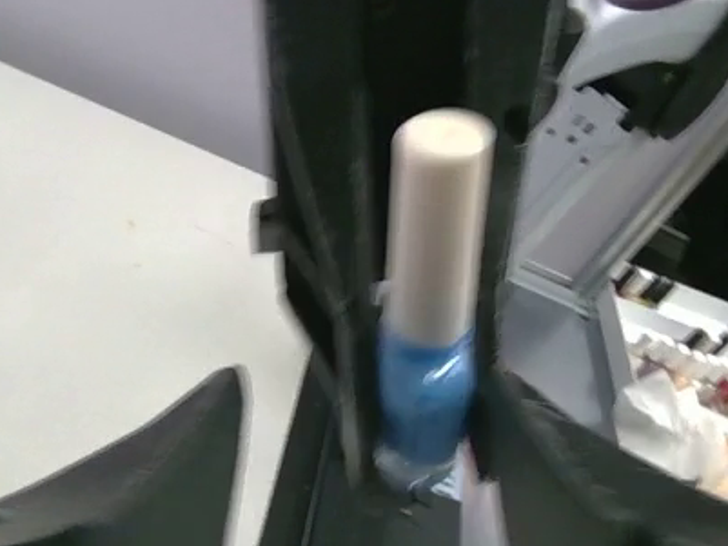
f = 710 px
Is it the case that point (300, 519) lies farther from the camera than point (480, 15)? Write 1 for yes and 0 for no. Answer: 1
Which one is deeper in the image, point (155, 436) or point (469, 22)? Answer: Point (469, 22)
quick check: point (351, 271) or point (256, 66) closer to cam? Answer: Point (351, 271)
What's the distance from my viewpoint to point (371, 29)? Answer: ~0.181 m
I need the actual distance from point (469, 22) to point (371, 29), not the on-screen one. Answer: ~0.024 m
